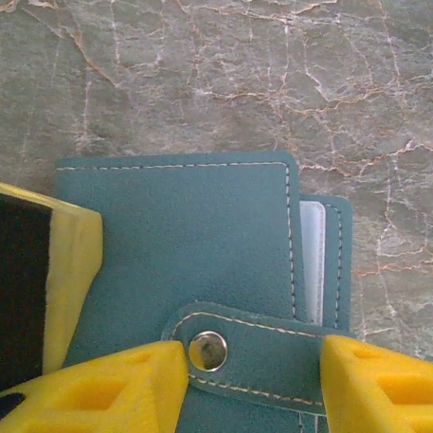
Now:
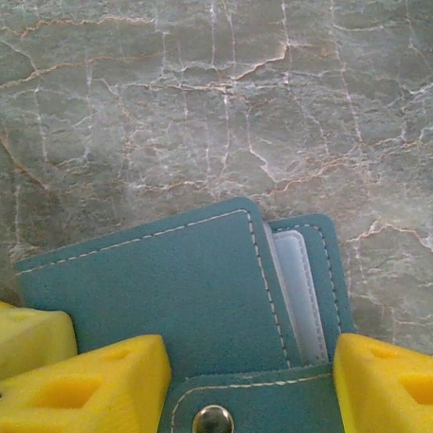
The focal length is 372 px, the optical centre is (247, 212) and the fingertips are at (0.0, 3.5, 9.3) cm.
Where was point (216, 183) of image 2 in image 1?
[276, 97]
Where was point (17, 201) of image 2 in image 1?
[87, 95]
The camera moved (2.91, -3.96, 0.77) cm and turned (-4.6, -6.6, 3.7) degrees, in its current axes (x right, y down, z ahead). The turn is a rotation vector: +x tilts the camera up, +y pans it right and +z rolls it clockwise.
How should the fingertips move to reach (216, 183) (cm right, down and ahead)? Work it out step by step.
Same point in image 1: (276, 97)
Lens distortion: small
Without the rotation = (276, 97) rotated by (4.6, 6.6, -3.7) degrees = (312, 58)
Disparity in y = 58 - 183 = -125 px
Pixels from centre = 58 - 212 = -154 px
Depth = (focal length * move down - pixels from centre * move ahead) / disparity = (372 * (-3.96) - (-154) * 0.77) / (-125) = (-1473.12 - (-118.58)) / (-125) = -1354.54 / (-125) = 10.8 cm
Right of the camera = (x - centre x) * depth / focal length = (216 - 247) * 10.8 / 372 = -0.9 cm
Down from the camera = (y - centre y) * depth / focal length = (183 - 212) * 10.8 / 372 = -0.8 cm
Offset = (right, down, depth) - fingertips = (-0.9, -0.8, 10.8) - (0.0, 3.5, 9.3) = (-0.9, -4.3, 1.5) cm
Between the fingers? no
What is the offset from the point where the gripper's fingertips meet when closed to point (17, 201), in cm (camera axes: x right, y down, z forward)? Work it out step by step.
Same point in image 1: (87, 95)
Lens distortion: small
Without the rotation = (87, 95) rotated by (4.6, 6.6, -3.7) degrees = (124, 76)
Disparity in y = 76 - 201 = -125 px
Pixels from centre = 76 - 212 = -136 px
Depth = (focal length * move down - pixels from centre * move ahead) / disparity = (372 * (-3.96) - (-136) * 0.77) / (-125) = (-1473.12 - (-104.72)) / (-125) = -1368.4 / (-125) = 10.9 cm
Right of the camera = (x - centre x) * depth / focal length = (17 - 247) * 10.9 / 372 = -6.7 cm
Down from the camera = (y - centre y) * depth / focal length = (201 - 212) * 10.9 / 372 = -0.3 cm
Offset = (right, down, depth) - fingertips = (-6.7, -0.3, 10.9) - (0.0, 3.5, 9.3) = (-6.7, -3.8, 1.6) cm
Between the fingers? no
